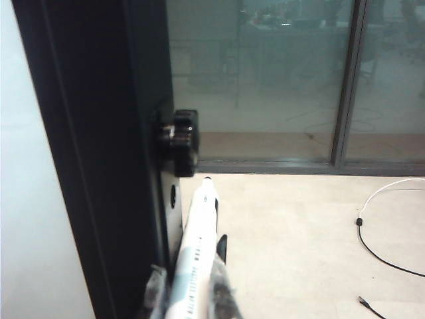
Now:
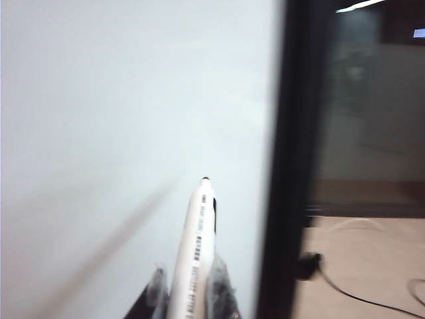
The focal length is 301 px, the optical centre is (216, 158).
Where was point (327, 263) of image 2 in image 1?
[366, 229]
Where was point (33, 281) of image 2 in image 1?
out of view
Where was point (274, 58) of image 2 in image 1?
out of view
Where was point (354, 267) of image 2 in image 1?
[401, 233]
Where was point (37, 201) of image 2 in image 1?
out of view
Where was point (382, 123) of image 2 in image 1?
out of view
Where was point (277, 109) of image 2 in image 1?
out of view
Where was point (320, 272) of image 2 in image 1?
[358, 238]
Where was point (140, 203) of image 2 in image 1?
out of view
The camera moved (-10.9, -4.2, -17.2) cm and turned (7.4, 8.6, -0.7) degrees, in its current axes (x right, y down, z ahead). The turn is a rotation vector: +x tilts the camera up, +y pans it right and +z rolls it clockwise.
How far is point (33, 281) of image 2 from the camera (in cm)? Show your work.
Same point in image 1: out of view, so can't triangulate
Depth by eye ≈ 27.0 cm
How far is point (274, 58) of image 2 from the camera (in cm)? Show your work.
Same point in image 1: out of view, so can't triangulate
Depth by eye ≈ 21.8 cm
